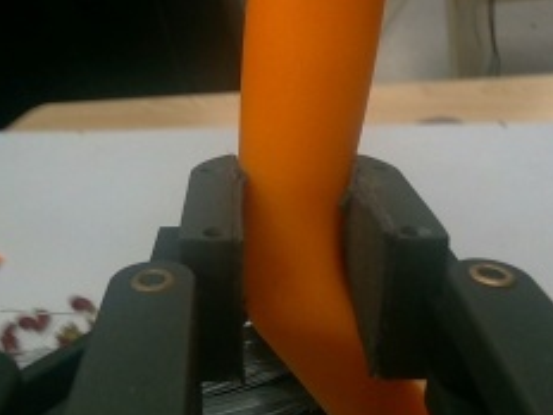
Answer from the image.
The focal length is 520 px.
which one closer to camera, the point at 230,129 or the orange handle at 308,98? the orange handle at 308,98
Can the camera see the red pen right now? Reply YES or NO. NO
